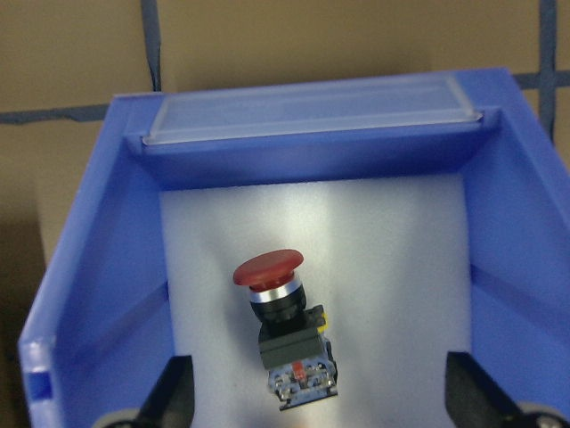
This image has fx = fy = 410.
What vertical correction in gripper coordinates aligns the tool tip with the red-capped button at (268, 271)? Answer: up by 2.5cm
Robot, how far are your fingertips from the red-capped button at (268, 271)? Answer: 5.9cm
